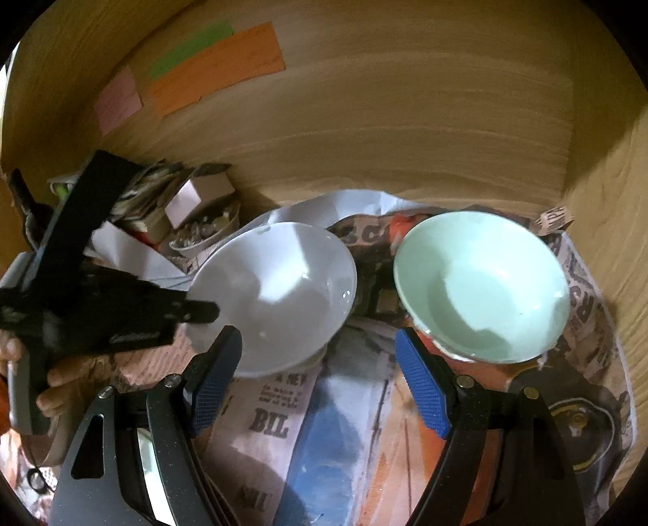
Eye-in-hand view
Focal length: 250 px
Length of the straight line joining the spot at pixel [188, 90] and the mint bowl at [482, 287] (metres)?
0.39 metres
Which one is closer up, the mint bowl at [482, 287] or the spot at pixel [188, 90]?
The mint bowl at [482, 287]
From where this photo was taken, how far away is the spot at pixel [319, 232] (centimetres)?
21 centimetres
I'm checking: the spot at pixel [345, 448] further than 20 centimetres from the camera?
No
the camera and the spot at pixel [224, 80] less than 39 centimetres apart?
Yes
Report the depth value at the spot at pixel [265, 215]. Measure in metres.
0.26 metres
